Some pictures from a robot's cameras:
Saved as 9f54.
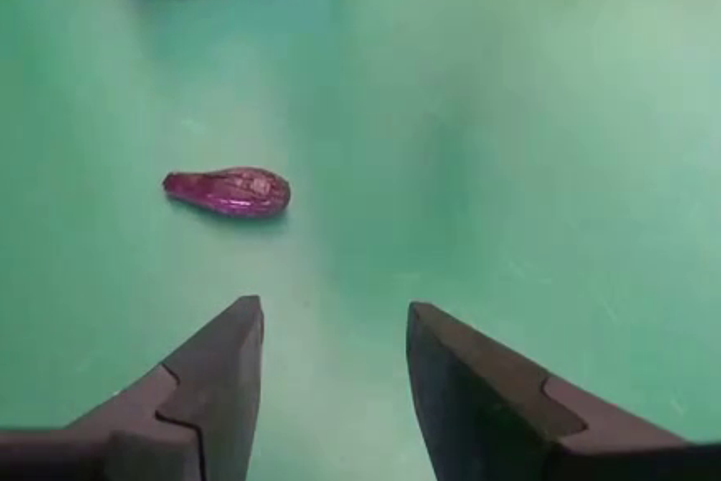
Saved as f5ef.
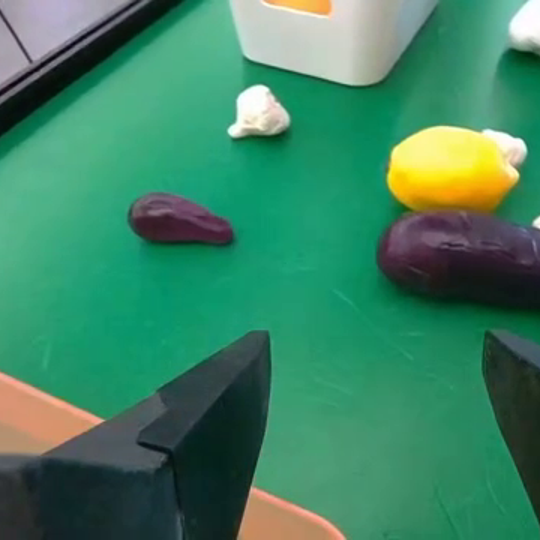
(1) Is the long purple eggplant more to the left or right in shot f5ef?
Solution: right
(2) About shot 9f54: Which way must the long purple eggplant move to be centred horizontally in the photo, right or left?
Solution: right
